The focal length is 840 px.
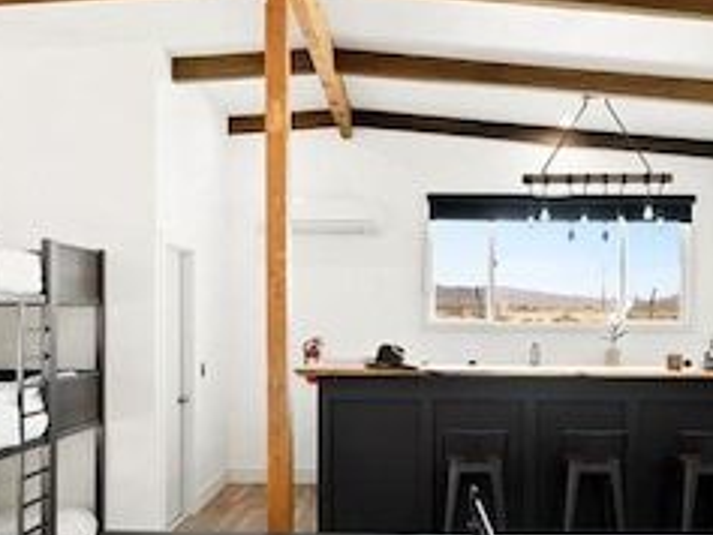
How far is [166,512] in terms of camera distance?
17.4ft

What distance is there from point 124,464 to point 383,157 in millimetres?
3565

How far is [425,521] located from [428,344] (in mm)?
3044

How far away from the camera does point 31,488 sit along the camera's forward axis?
15.8ft

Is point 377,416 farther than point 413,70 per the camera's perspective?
No

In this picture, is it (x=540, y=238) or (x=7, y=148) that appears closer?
(x=7, y=148)

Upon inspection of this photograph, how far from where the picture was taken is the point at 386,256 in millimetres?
7350

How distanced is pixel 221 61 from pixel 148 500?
2.88 metres

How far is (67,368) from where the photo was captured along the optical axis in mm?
5149

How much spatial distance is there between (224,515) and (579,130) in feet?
13.9

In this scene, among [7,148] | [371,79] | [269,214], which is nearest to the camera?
[269,214]

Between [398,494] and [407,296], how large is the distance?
10.2 ft

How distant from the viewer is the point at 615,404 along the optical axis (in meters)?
4.39

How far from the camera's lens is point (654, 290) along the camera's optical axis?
7.23m

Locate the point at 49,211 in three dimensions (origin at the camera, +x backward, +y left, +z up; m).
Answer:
(-5.22, 1.81, 0.31)

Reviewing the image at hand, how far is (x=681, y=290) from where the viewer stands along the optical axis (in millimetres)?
7203

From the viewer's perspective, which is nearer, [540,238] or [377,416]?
[377,416]

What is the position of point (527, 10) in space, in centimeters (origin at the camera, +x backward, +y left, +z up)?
(-480, -98, 142)

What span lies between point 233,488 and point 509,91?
3879mm

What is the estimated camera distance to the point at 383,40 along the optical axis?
18.6 feet

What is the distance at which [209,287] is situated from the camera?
6.72 meters

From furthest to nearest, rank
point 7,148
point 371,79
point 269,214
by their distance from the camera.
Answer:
1. point 371,79
2. point 7,148
3. point 269,214

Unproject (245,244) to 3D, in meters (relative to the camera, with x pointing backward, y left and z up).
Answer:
(-7.41, 0.93, 0.17)
